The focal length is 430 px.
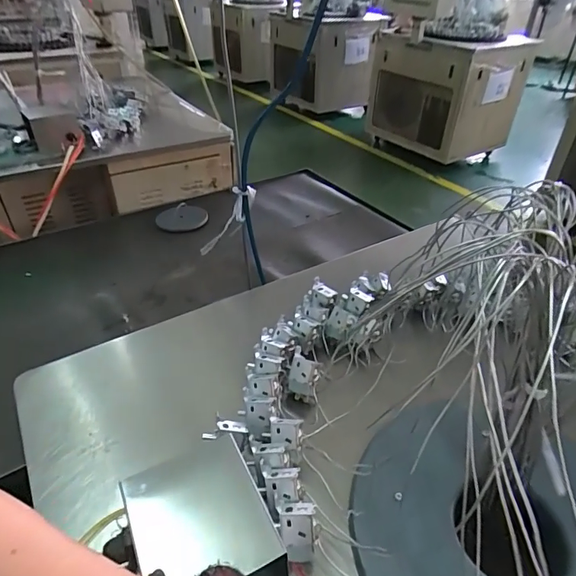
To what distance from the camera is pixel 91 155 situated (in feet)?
3.87

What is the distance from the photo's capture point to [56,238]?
3.810 ft

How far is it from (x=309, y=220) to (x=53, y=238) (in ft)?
2.38

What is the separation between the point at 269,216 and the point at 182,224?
256 mm

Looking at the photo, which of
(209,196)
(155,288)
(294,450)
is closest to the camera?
(294,450)

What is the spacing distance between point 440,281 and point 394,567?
0.42 m

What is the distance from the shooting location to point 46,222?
1271 mm

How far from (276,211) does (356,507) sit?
0.98 m

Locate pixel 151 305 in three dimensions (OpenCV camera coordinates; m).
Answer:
(-0.308, 0.040, 0.969)

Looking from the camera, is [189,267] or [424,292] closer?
[424,292]

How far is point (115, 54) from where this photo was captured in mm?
2200

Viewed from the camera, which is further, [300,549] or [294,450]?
[294,450]

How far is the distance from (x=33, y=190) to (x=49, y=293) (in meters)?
0.34

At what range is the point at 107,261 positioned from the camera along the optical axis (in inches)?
43.42

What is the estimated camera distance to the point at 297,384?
0.56 meters

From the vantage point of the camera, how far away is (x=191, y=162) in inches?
53.40

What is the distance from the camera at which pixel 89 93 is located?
4.424ft

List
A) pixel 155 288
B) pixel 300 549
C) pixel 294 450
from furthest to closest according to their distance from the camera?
pixel 155 288 > pixel 294 450 > pixel 300 549

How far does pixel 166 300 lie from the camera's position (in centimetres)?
97.6

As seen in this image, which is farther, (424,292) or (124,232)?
(124,232)

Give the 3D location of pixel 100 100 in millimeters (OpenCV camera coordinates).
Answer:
(-614, -614, 1411)

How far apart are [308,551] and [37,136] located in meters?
1.20

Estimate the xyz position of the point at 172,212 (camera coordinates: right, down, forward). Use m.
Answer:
(-0.350, -0.230, 1.306)
